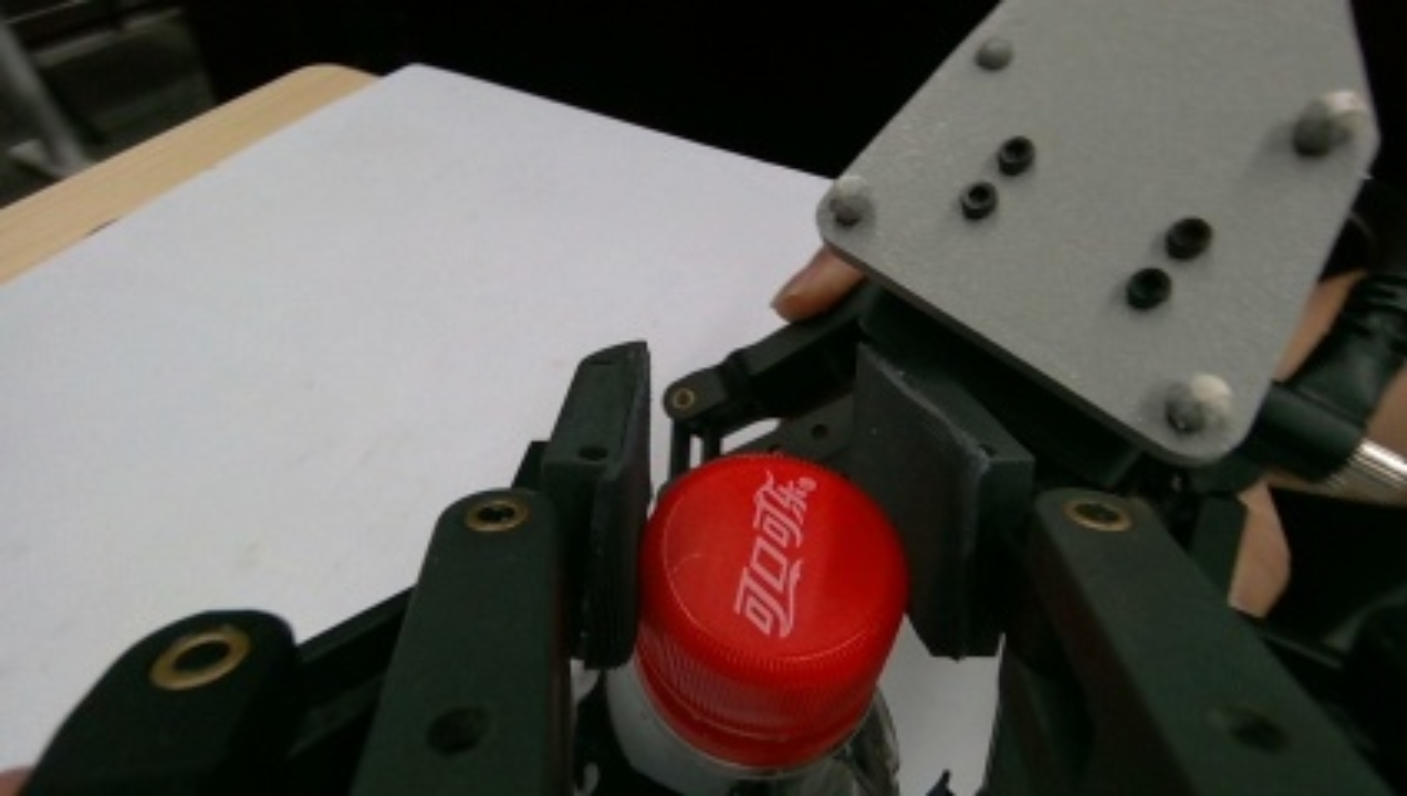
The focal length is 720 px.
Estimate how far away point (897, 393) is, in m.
0.097
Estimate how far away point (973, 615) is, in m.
0.083
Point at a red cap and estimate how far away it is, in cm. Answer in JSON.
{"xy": [764, 598], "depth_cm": 8.2}
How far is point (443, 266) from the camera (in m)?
0.396
